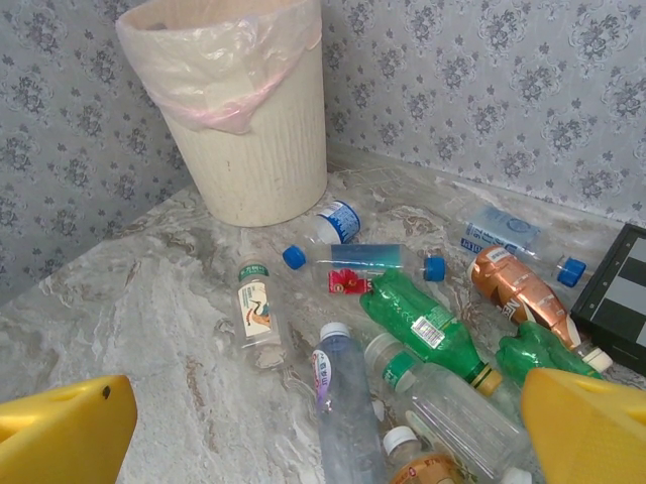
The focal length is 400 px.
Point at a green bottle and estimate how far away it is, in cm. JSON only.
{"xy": [424, 323], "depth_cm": 39.9}
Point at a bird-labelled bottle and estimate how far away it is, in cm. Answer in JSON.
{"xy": [257, 308], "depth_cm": 43.4}
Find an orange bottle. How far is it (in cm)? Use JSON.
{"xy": [515, 287], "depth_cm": 42.5}
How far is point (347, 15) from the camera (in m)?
0.66
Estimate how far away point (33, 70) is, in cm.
54.7
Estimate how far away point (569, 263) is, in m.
0.45
